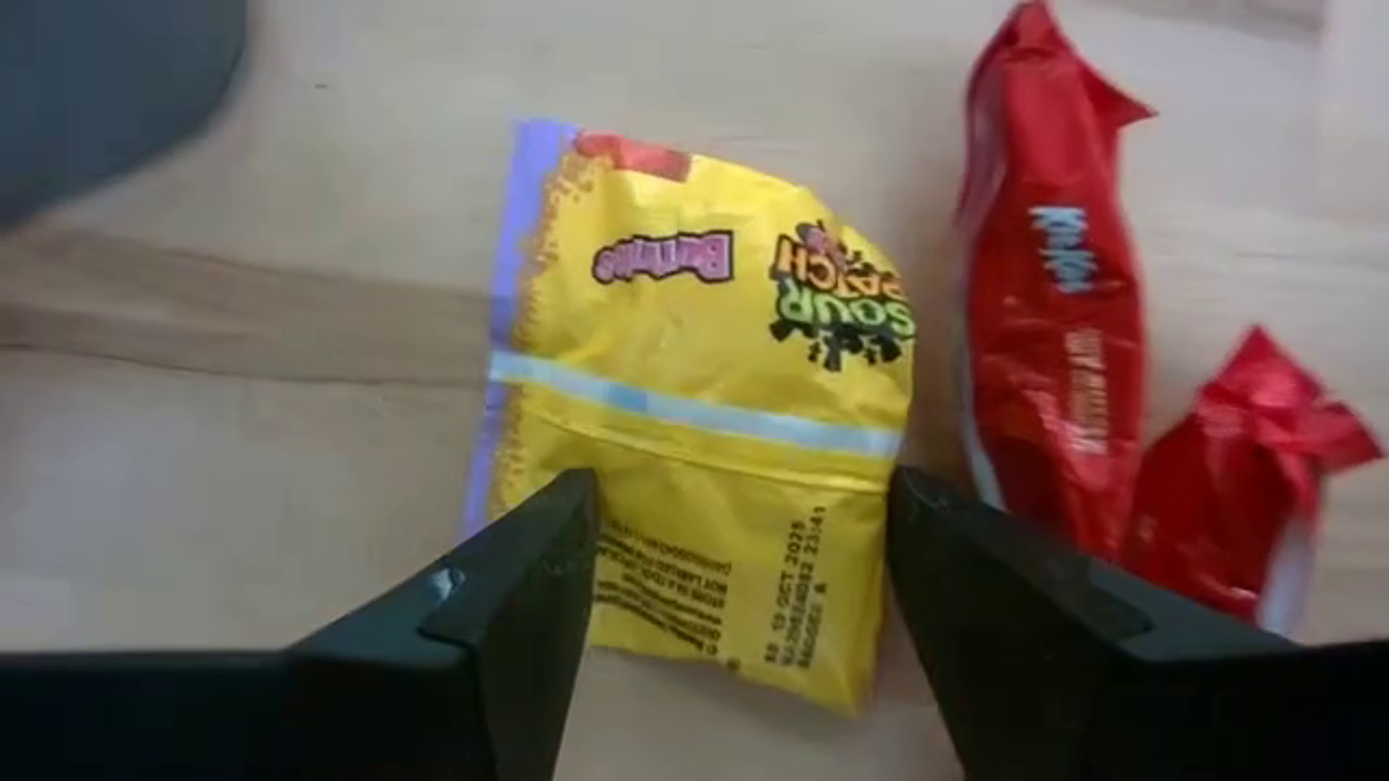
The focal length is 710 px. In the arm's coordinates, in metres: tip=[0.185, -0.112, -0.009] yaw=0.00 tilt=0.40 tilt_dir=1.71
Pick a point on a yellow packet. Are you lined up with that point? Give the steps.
Yellow packet: pixel (706, 402)
Spot straight below the gripper: (760, 507)
Error right in the image ≈ -0.008 m
Error up in the image ≈ 0.016 m
Image right, in the arm's axes = (cos(yaw), sin(yaw)) = (cos(0.00), sin(0.00)) = (1.000, 0.000)
Image up, in the arm's axes = (-sin(yaw), cos(yaw)) = (0.000, 1.000)
Move = error right × image right + error up × image up = -0.008 × (1.000, 0.000) + 0.016 × (0.000, 1.000) = (-0.008, 0.016) m
Target = tip + move = (0.185, -0.112) + (-0.008, 0.016) = (0.177, -0.096) m
Distance to move = √((-0.008)² + 0.016²) = 0.018 m
Lined up (within 0.02 m)? 0.018 < 0.02, so yes
